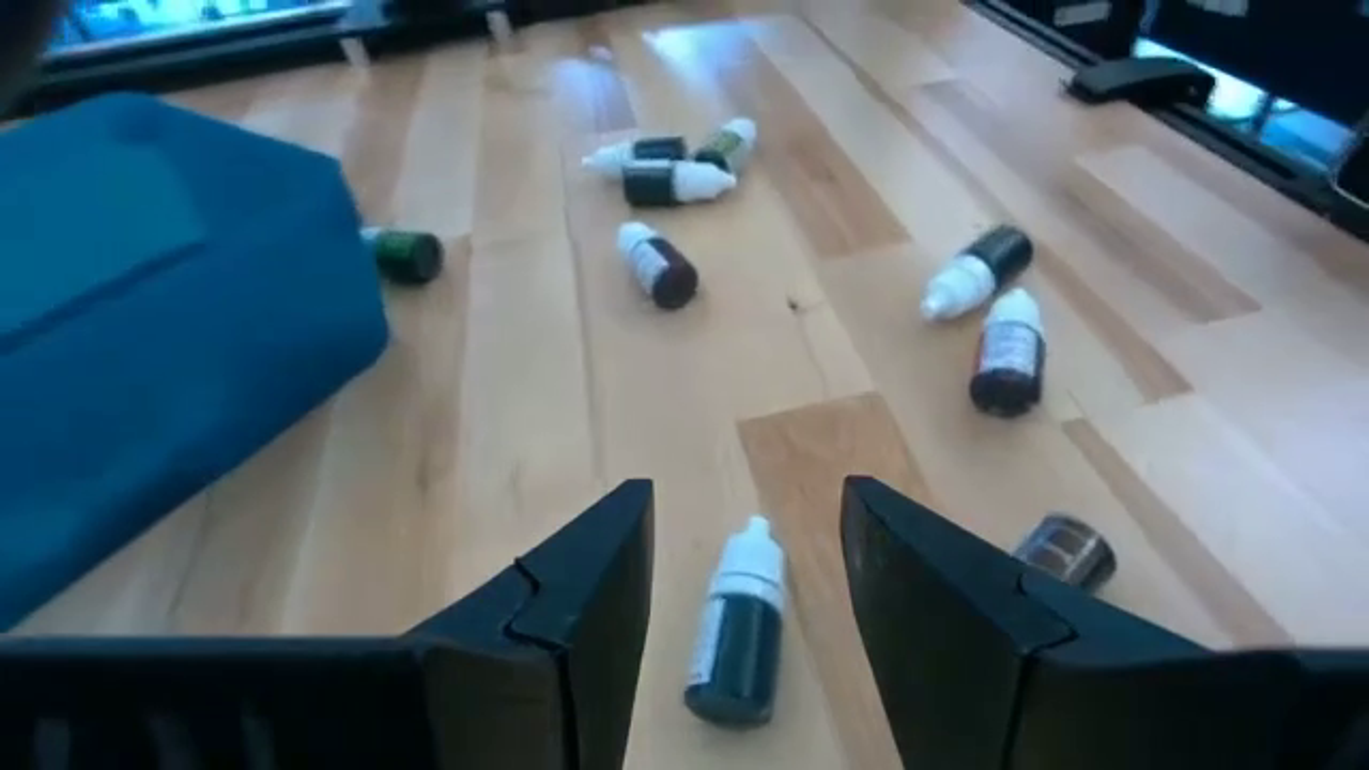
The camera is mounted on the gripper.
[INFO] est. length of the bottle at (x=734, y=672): 2 inches
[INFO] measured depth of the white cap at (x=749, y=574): 6 inches
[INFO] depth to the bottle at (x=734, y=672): 6 inches
